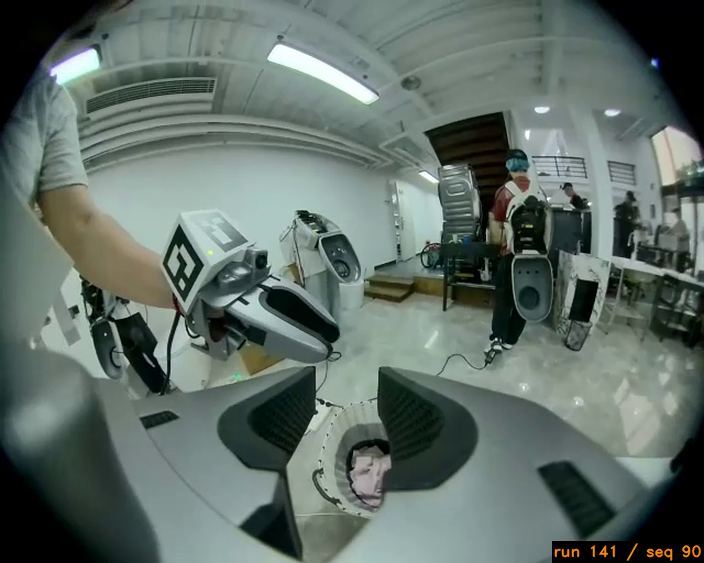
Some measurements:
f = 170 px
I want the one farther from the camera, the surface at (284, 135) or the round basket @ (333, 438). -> surface at (284, 135)
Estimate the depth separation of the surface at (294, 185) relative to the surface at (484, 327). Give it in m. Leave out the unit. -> 0.73
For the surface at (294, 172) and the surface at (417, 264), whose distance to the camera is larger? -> surface at (417, 264)
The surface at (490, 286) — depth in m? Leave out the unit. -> 1.59
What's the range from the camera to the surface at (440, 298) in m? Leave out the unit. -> 2.35
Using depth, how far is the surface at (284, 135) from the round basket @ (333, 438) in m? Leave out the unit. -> 2.83
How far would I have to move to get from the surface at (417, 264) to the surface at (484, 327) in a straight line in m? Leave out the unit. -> 2.39
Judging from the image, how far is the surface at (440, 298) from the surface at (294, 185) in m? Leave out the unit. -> 2.80
